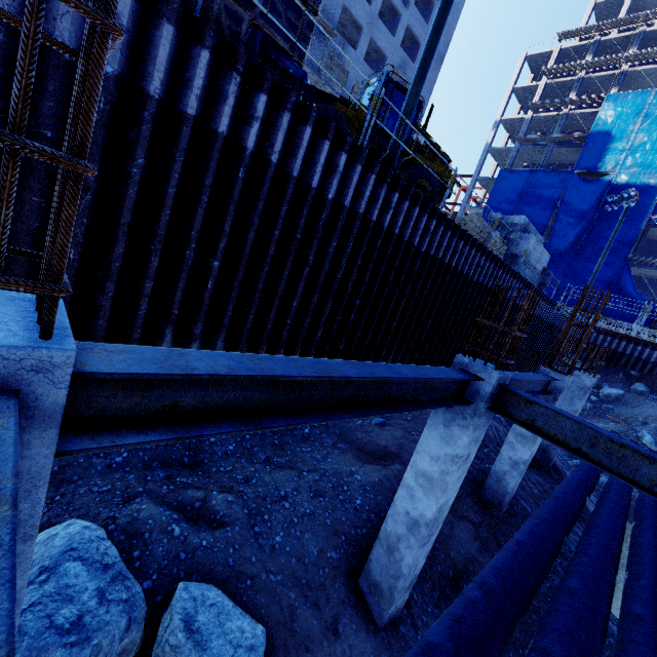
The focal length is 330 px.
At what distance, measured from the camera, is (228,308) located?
637 cm

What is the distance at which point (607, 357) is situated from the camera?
27703mm

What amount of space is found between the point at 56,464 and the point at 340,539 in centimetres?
451

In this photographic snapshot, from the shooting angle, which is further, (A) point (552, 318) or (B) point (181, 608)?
(A) point (552, 318)

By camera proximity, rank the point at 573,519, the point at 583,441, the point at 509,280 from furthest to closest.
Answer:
the point at 509,280
the point at 573,519
the point at 583,441

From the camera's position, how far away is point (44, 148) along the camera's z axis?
0.94 metres

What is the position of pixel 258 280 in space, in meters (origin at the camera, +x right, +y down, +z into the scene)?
(-1.41, -0.96, 6.60)

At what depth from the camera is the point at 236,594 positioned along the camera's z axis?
418cm

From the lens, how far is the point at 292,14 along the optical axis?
20.0 feet

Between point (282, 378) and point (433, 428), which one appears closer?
point (282, 378)

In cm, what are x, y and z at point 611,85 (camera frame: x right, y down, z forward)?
(2984, -2561, 3466)

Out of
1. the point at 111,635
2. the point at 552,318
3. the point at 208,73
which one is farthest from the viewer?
the point at 552,318

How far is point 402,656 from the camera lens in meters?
4.90

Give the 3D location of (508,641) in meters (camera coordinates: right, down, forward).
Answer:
(2.24, 3.89, 4.09)

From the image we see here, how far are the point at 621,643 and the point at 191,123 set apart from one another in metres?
9.75

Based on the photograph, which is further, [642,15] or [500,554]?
[642,15]

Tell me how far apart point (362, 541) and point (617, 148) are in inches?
1807

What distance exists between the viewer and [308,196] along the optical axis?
6625 mm

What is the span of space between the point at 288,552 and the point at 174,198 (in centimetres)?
578

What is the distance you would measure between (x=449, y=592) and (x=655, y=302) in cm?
4332

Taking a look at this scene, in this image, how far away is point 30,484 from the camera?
46.8 inches

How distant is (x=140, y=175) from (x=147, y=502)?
460 centimetres

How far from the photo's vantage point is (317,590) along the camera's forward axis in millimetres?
4953
